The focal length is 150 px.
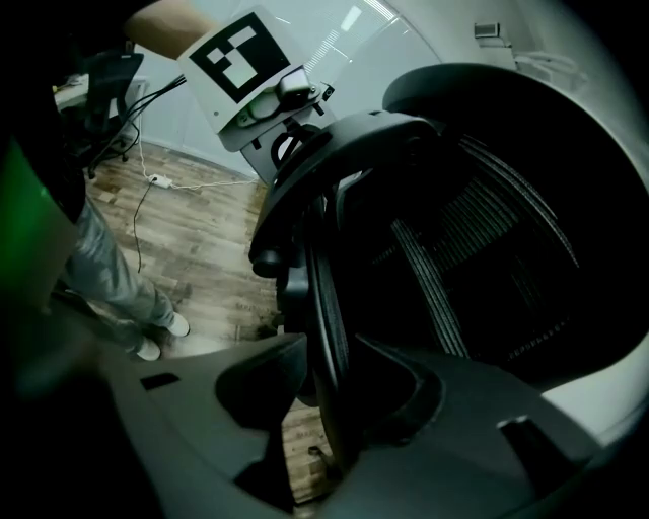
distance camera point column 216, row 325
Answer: approx. 0.731 metres
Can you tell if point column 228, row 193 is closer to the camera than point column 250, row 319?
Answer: nope
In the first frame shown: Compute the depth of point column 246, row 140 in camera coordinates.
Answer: approx. 0.123 metres
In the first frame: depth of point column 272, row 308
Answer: approx. 0.994 metres
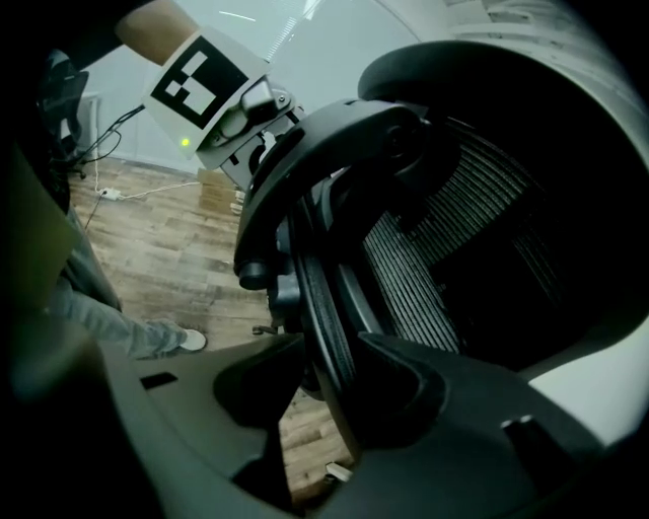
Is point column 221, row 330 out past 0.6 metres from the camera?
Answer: yep
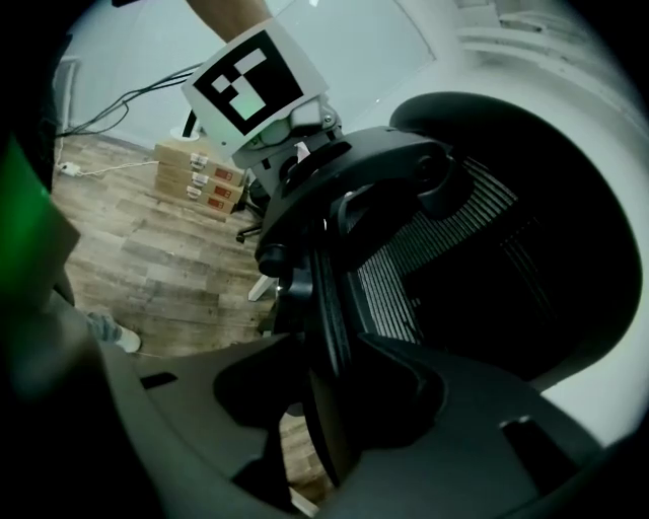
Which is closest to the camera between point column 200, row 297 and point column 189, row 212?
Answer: point column 200, row 297
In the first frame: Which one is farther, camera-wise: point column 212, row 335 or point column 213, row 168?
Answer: point column 213, row 168
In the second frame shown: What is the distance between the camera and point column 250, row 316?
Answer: approx. 0.877 metres
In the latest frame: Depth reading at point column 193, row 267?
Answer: approx. 0.766 metres
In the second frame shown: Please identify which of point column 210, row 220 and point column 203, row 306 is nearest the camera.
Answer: point column 203, row 306
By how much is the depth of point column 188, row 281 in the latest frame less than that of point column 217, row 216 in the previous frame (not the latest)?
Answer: 0.437 metres
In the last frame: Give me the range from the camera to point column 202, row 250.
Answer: approx. 0.851 metres
